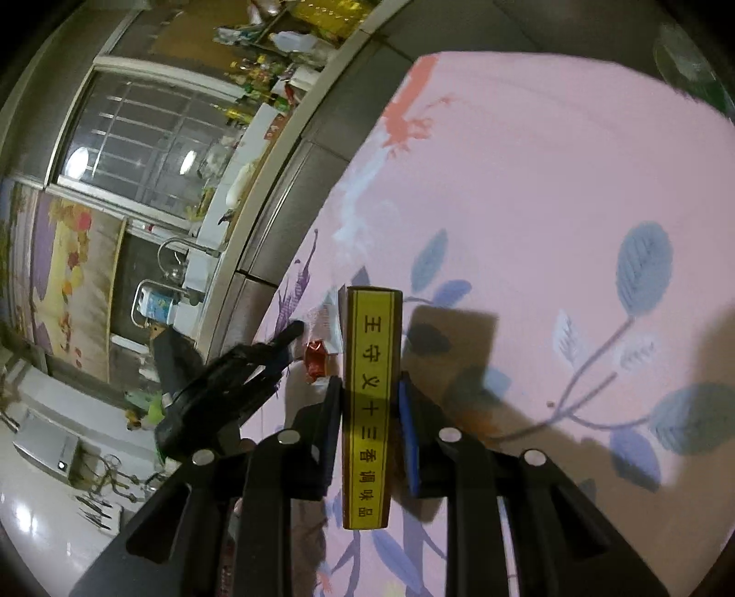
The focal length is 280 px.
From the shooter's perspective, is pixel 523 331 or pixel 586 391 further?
pixel 523 331

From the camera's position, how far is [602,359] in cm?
8.1

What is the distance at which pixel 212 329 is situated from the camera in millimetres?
717

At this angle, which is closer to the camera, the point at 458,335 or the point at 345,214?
the point at 458,335

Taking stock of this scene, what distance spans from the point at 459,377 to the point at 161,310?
4.679 feet

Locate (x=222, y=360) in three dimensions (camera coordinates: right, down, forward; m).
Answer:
(-0.120, 0.038, 0.205)

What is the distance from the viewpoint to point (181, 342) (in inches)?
9.32

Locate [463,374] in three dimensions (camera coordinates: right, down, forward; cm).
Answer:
(4.8, 3.1, 13.8)

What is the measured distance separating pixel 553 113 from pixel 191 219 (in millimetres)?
1320

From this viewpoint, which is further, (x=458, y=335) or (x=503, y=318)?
(x=458, y=335)

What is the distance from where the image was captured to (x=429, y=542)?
0.119 meters

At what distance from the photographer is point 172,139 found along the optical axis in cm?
91.6

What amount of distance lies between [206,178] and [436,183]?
1199 millimetres

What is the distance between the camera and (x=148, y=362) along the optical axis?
1214mm

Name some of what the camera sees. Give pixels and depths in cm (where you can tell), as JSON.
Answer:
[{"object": "wrapper", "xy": [317, 356], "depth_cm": 24.6}, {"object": "sink tap", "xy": [202, 247], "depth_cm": 95.0}, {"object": "barred window", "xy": [152, 137]}]

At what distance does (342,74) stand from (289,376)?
70.9 centimetres

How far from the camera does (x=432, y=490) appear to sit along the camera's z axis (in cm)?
6.3

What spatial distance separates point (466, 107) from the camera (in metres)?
0.183
